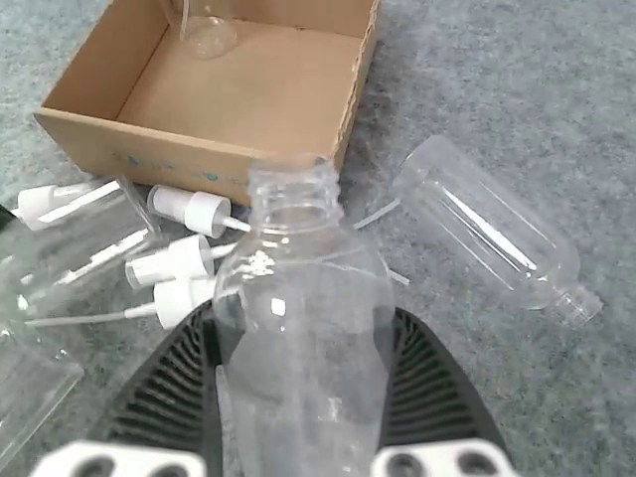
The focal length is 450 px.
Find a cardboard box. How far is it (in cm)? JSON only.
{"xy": [199, 150], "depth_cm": 21.9}
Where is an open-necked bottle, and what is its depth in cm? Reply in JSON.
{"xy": [298, 257], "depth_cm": 11.1}
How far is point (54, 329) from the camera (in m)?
0.237
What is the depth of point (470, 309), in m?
0.236
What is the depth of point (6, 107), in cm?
32.4
